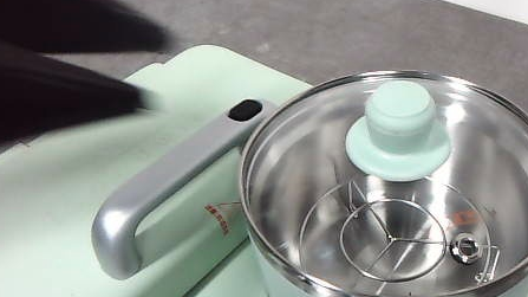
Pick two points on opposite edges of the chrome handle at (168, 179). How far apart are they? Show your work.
True span: about 11.0 cm
Opposite edges: (99, 262), (224, 113)
Span in the image = sqrt((224 - 99)^2 + (262 - 113)^2) = 194 px
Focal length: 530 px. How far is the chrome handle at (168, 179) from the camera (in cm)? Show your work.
Depth = focal length * true span / span in the image = 530 * 11.0 / 194 = 30.1 cm
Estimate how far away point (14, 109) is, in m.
0.16
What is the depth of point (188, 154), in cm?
30.1
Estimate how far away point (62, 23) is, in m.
0.21
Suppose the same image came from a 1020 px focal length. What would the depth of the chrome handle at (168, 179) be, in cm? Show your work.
Depth = focal length * true span / span in the image = 1020 * 11.0 / 194 = 57.8 cm
